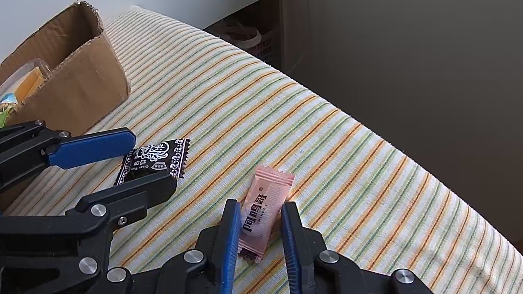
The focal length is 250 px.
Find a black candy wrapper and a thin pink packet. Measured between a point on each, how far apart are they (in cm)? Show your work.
Black candy wrapper: at (169, 155), depth ≈ 14.8 cm
Thin pink packet: at (271, 184), depth ≈ 13.1 cm
Offset in the image plane ≈ 6.3 cm
Depth offset = 14.8 - 13.1 = 1.7 cm
Total distance = √(offset in the image plane² + depth offset²) = √(6.3² + 1.7²) = 6.5 cm
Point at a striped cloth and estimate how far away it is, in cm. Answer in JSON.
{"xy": [379, 210], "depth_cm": 12.1}
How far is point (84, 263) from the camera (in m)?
0.065
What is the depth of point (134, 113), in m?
0.174
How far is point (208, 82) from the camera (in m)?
0.180
